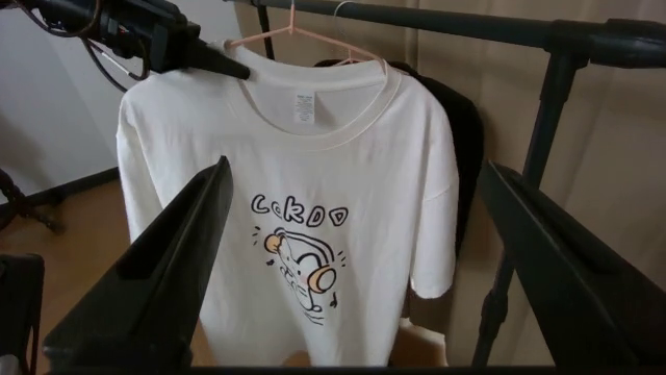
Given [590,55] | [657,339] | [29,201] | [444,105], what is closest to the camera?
[657,339]

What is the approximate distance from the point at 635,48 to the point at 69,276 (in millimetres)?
2107

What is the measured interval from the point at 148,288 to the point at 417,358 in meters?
1.28

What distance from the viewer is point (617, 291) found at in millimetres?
83

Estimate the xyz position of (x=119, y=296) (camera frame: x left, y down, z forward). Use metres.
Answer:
(0.051, 0.026, 0.080)

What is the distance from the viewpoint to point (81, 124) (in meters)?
2.00

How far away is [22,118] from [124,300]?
8.041 ft

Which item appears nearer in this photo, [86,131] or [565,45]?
[565,45]

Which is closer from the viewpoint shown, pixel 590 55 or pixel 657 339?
pixel 657 339

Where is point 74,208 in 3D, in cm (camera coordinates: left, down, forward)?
(159.5, 12.6, 205.1)

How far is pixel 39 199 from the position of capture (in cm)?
202.4

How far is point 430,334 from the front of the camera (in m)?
1.24

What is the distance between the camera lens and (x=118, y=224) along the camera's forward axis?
1902 millimetres

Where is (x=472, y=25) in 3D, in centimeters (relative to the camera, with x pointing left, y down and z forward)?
(-13.8, -15.9, 32.1)

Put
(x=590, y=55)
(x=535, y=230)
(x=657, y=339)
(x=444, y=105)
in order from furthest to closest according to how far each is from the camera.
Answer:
1. (x=444, y=105)
2. (x=590, y=55)
3. (x=535, y=230)
4. (x=657, y=339)

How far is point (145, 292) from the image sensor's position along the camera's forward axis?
81mm

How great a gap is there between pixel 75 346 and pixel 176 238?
38 mm

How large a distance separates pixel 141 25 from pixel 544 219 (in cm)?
39.1

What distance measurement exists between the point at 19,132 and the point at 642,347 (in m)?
2.56

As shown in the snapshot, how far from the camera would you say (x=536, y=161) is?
33.5 cm

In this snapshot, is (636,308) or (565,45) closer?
(636,308)

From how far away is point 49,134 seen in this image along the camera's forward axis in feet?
6.34

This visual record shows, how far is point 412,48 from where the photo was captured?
694 millimetres
